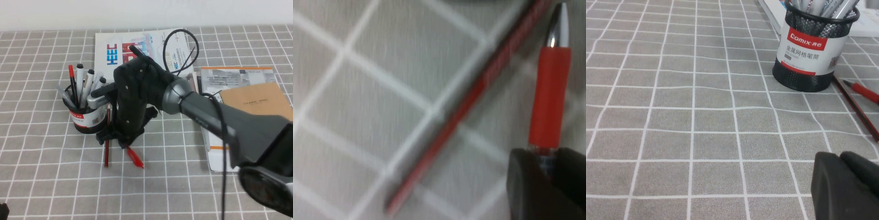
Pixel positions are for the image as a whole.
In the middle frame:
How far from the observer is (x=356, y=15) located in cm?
13.3

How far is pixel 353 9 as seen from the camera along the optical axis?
0.13m

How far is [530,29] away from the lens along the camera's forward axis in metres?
0.12

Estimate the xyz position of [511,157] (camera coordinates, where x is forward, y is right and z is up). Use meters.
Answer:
(0.111, 0.030, -0.018)

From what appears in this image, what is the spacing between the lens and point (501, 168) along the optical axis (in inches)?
5.41

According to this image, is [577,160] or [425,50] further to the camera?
[425,50]

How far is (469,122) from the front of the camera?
0.14 m

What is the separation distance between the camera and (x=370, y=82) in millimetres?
138

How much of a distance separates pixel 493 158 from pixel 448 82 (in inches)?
1.73

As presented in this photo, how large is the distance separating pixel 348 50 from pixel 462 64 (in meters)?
0.06

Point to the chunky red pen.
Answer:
(549, 99)

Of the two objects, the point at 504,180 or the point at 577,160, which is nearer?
the point at 577,160

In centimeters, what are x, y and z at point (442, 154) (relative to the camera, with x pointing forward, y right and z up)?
(14.0, 0.4, -2.1)

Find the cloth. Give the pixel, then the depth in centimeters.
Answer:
(485, 120), 13.5 centimeters

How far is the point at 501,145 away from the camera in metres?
0.14

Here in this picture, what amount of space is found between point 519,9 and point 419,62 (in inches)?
1.98

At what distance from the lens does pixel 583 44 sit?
4.81 inches
